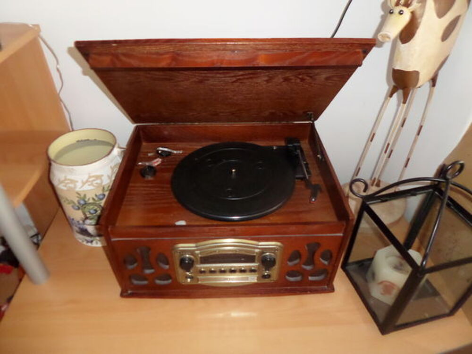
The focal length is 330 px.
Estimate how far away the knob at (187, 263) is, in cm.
65.8
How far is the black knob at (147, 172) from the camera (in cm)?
77.1
